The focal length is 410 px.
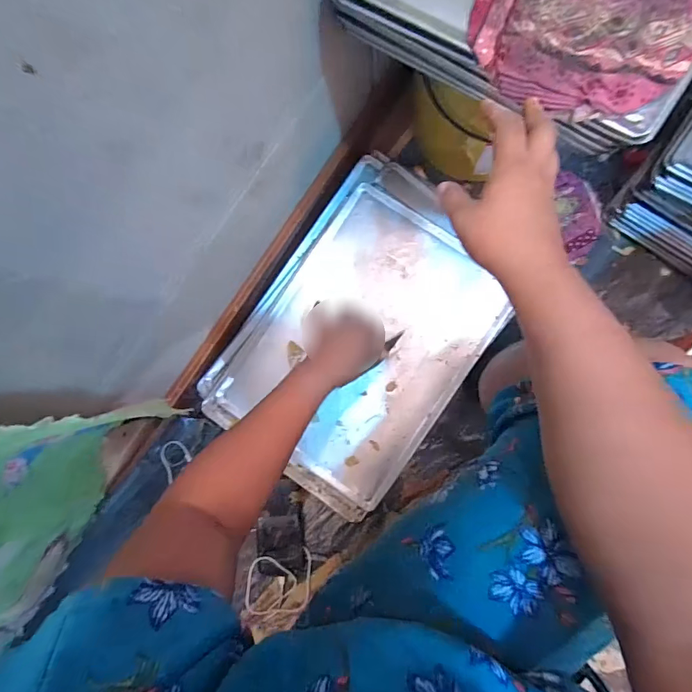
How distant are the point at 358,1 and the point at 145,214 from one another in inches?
11.42

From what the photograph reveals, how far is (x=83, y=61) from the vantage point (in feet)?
0.884

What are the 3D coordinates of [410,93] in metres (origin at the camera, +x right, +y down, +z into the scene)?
(0.116, -0.456, 0.735)

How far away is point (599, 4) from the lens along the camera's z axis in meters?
0.336

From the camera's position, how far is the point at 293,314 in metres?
0.697

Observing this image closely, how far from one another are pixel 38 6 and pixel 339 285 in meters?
0.508

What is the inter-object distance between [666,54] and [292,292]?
53.1 cm

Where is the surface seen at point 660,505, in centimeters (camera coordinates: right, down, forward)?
(15.5, 7.9, 20.0)

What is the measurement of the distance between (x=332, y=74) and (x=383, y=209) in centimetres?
21.6

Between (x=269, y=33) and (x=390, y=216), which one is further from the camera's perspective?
(x=390, y=216)

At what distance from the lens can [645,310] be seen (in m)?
0.723

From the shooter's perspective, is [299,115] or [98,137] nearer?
[98,137]

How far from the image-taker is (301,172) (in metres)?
0.622

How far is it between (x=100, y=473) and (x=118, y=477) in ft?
0.927

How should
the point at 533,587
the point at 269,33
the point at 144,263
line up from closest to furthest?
the point at 533,587
the point at 269,33
the point at 144,263

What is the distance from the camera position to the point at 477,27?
35.4 centimetres

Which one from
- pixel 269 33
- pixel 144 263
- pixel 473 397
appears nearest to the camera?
pixel 269 33

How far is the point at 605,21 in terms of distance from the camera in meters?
0.328

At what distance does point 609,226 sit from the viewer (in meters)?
0.737

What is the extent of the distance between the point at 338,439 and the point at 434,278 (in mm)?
315

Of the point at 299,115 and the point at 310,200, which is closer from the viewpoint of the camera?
the point at 299,115

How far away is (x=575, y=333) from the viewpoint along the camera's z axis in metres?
0.243

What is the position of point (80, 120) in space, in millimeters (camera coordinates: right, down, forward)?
(-194, -165, 297)
